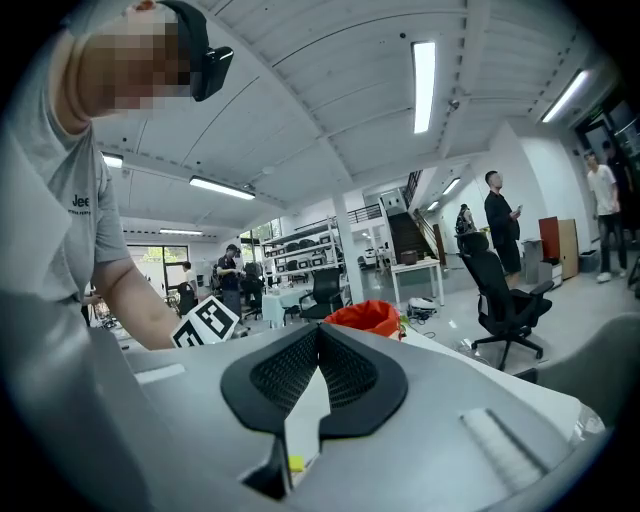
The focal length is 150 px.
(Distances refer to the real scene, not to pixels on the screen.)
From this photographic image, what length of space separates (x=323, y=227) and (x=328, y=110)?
2.072 metres

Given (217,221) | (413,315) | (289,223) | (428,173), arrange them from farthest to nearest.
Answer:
(289,223)
(217,221)
(428,173)
(413,315)

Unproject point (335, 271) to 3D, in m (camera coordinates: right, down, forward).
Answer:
(0.231, 0.370, 2.291)

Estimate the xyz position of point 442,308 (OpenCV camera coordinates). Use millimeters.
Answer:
(1913, 960, 1893)

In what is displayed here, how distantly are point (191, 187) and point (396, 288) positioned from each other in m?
4.162

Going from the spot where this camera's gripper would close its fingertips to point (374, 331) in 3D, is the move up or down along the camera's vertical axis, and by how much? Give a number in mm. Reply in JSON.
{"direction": "down", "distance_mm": 111}

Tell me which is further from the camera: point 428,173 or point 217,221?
point 217,221

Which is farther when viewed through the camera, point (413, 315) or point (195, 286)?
point (195, 286)

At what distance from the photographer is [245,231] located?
4.753 m

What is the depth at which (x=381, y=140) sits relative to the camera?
2145 mm

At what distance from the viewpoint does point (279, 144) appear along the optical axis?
195.7 centimetres

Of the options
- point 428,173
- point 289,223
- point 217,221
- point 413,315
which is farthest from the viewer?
point 289,223

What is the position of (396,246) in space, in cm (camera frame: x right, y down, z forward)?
(261.2, -3.2, 486.8)

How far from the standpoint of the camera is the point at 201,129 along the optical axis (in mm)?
1272

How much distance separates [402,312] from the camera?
7.357ft

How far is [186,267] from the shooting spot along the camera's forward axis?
2835 mm

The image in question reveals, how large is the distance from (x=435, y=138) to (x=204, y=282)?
23.844 ft

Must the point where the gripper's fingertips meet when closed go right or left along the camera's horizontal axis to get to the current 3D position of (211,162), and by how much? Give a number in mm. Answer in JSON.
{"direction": "left", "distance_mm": 1711}

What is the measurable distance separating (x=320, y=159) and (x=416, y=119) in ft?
5.490

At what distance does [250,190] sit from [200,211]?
1575 mm

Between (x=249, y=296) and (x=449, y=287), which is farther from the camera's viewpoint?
(x=249, y=296)

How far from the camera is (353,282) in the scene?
318.9 centimetres

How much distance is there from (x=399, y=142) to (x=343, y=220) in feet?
6.352

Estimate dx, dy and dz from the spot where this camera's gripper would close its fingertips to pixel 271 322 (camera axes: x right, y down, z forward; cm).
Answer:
(-94.8, 141.4, 258.5)

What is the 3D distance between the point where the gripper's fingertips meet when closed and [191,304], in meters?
2.294

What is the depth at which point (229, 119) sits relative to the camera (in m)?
1.303

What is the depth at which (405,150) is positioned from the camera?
2425 mm
